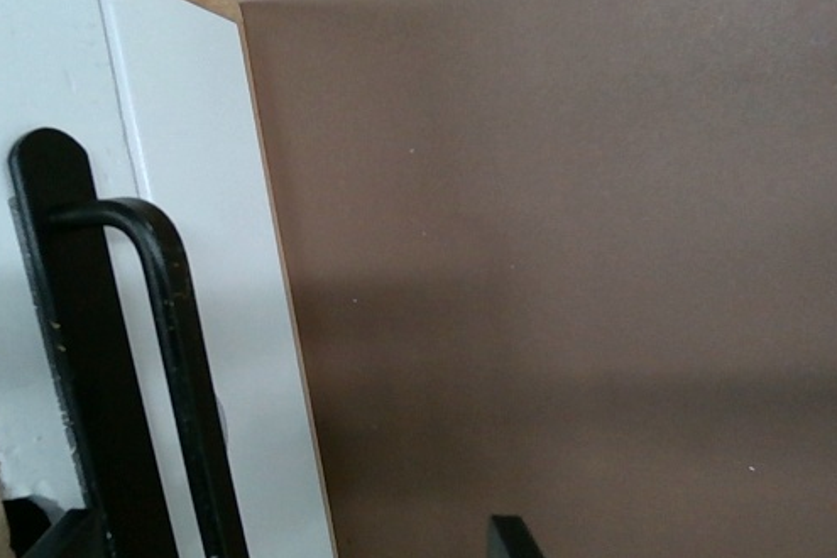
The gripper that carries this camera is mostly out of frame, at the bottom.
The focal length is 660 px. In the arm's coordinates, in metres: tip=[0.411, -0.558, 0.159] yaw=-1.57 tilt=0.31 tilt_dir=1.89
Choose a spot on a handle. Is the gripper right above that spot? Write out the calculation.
Handle: pixel (63, 212)
Where the gripper would land: (415, 368)
Error right in the image ≈ -0.063 m
Error up in the image ≈ 0.085 m
Image right, in the arm's axes = (cos(yaw), sin(yaw)) = (cos(-1.57), sin(-1.57)) = (0.001, -1.000)
Image up, in the arm's axes = (-sin(yaw), cos(yaw)) = (1.000, 0.001)
Move = error right × image right + error up × image up = -0.063 × (0.001, -1.000) + 0.085 × (1.000, 0.001) = (0.085, 0.063) m
New position = tip + move = (0.411, -0.558) + (0.085, 0.063) = (0.496, -0.495) m
Length of the move = √(0.085² + 0.063²) = 0.106 m
Lined up (within 0.02 m)? 0.106 ≥ 0.02, so no
